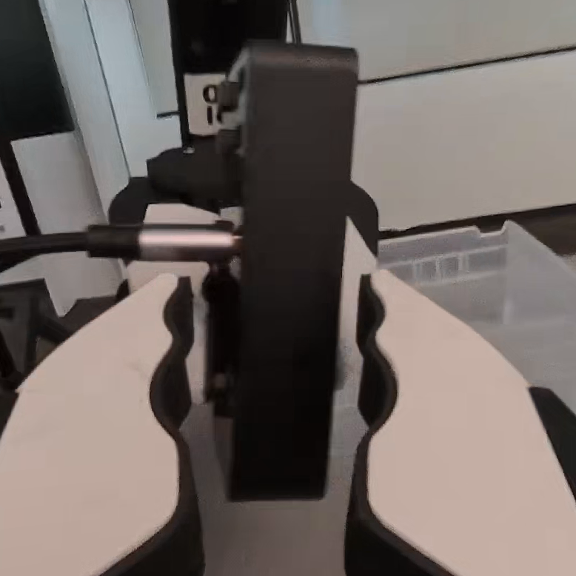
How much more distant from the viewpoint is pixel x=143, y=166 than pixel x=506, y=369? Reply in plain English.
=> Depth difference is 281.0 cm.
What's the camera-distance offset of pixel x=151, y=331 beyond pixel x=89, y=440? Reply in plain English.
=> 2.3 cm more distance.
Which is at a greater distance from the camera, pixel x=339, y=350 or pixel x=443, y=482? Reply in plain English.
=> It would be pixel x=339, y=350.
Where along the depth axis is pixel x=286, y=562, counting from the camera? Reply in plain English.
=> Roughly 38.2 cm from the viewpoint.
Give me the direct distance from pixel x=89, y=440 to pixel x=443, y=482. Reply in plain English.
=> Just about 4.9 cm.
